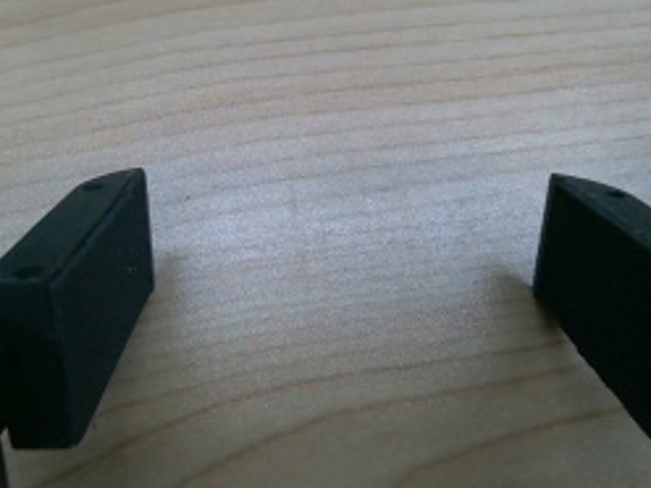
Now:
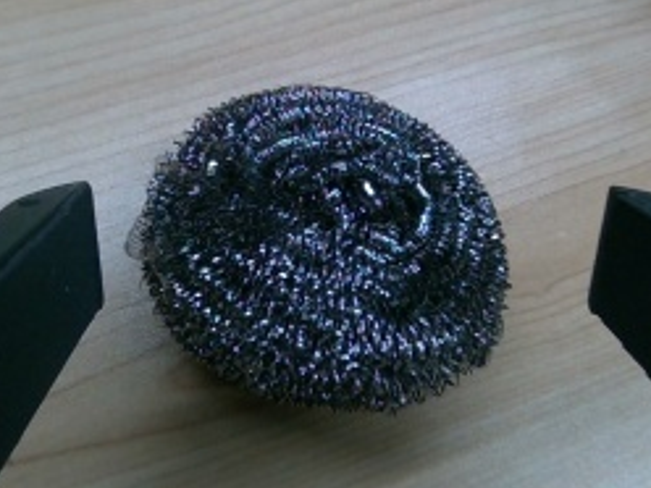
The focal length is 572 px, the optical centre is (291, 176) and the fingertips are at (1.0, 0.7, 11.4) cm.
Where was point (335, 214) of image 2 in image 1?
out of view
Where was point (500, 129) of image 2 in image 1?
out of view
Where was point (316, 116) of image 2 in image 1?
out of view
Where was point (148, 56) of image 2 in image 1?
[602, 40]
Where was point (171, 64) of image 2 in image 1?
[631, 53]
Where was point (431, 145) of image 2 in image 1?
out of view
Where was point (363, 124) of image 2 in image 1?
out of view
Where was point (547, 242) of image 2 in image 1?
out of view
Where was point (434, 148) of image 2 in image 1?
out of view
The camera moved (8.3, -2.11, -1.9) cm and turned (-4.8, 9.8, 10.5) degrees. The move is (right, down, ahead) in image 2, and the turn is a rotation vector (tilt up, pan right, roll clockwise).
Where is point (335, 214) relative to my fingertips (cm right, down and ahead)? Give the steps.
Same point in image 1: out of view, so can't triangulate
Depth ≈ 10.8 cm
Right of the camera = (x - centre x) × depth / focal length = (335 - 291) × 10.8 / 572 = 0.8 cm
Down from the camera = (y - centre y) × depth / focal length = (214 - 176) × 10.8 / 572 = 0.7 cm
Offset = (right, down, depth) - fingertips = (0.8, 0.7, 10.8) - (1.0, 0.7, 11.4) = (-0.2, 0.0, -0.6) cm
Between the fingers? yes
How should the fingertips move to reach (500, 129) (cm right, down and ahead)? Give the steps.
Same point in image 1: out of view, so can't triangulate
Depth ≈ 16.0 cm
Right of the camera = (x - centre x) × depth / focal length = (500 - 291) × 16.0 / 572 = 5.8 cm
Down from the camera = (y - centre y) × depth / focal length = (129 - 176) × 16.0 / 572 = -1.3 cm
Offset = (right, down, depth) - fingertips = (5.8, -1.3, 16.0) - (1.0, 0.7, 11.4) = (4.8, -2.0, 4.6) cm
Between the fingers? no
